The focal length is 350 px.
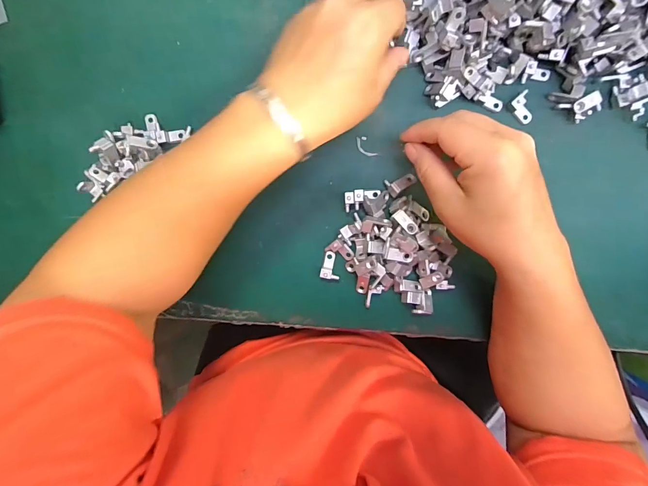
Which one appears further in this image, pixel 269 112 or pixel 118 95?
pixel 118 95

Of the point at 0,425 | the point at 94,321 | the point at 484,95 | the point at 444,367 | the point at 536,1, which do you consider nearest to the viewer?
the point at 0,425

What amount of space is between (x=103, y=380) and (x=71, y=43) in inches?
11.17

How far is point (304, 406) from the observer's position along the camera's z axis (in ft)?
0.791

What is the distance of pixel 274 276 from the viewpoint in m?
0.320

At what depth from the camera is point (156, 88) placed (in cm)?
30.6

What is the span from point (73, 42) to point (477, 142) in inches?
13.00

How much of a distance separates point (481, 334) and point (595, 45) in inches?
9.41

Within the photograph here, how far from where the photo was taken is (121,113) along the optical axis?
0.308 metres

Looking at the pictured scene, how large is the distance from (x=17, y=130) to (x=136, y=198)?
0.643ft

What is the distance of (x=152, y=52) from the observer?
0.983 feet

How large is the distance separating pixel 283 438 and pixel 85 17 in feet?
1.176

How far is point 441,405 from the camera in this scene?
28.6 cm

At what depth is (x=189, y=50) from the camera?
0.989ft

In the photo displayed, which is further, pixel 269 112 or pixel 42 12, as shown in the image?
pixel 42 12

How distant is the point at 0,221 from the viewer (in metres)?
0.321

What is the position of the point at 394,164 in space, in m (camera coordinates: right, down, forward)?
(0.060, -0.067, 0.302)

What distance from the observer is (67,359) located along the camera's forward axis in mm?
167

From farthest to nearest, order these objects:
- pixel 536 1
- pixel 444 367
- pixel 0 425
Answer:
pixel 444 367 > pixel 536 1 > pixel 0 425

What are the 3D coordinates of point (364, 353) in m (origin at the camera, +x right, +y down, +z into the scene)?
(0.040, 0.110, 0.351)

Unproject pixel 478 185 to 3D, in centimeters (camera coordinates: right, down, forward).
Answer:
(9.5, -3.6, 21.8)

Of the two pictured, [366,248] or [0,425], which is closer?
[0,425]

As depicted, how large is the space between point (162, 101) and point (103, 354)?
223 mm
